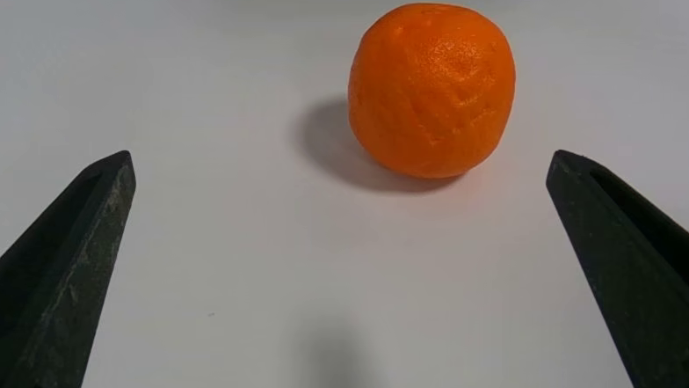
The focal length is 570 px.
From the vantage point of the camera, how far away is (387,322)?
22.0 cm

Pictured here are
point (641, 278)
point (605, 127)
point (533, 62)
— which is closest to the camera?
point (641, 278)

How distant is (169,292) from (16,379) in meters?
0.17

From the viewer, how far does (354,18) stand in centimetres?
39.7

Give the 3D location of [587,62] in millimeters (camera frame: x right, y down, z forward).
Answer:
(147, -80, 356)

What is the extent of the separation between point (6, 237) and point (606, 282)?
24.6cm

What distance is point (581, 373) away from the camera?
0.21 m

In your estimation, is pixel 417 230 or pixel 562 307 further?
pixel 417 230

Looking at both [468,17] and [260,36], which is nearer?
[468,17]

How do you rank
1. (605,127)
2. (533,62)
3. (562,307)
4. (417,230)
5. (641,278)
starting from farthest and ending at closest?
1. (533,62)
2. (605,127)
3. (417,230)
4. (562,307)
5. (641,278)

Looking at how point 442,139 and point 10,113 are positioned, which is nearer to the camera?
point 442,139

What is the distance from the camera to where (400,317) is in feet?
0.73

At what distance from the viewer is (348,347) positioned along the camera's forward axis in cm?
21.2

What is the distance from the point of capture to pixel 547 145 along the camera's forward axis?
0.30m

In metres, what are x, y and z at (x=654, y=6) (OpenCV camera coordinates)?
(0.213, -0.130, 0.407)

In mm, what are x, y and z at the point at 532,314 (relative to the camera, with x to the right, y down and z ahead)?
(71, 46, 225)

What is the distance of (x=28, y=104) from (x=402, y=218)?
0.23 meters

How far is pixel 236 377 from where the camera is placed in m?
0.20

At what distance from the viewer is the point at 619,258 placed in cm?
10.1

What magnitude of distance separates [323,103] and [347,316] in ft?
0.47

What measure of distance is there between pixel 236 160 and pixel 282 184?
1.18 inches

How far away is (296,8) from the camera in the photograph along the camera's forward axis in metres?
0.41
